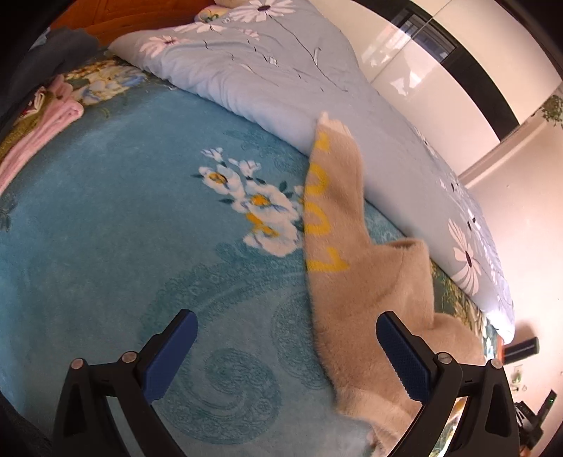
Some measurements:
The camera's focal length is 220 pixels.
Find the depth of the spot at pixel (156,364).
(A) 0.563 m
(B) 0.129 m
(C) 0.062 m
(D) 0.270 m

(C) 0.062 m

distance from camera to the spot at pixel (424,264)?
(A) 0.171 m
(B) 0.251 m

(B) 0.251 m

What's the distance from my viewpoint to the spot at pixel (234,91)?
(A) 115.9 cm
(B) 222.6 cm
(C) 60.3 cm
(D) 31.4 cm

(D) 31.4 cm

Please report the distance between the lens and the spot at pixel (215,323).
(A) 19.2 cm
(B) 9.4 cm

(A) 19.2 cm

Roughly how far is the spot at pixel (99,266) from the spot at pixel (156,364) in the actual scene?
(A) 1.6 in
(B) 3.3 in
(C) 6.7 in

(C) 6.7 in

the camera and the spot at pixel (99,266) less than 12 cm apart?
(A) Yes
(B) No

(B) No

